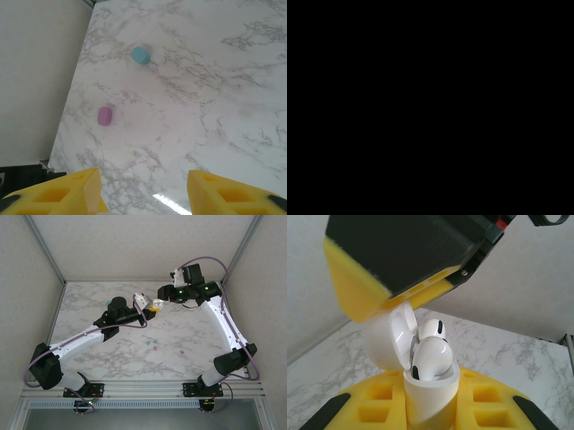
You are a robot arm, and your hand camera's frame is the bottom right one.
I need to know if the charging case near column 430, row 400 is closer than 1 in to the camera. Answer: no
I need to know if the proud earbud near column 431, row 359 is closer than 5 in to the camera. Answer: yes
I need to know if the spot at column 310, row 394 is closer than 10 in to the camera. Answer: no
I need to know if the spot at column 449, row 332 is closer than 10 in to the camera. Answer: no
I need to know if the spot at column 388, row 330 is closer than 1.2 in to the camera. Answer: no
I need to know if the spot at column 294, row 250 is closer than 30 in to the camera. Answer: yes
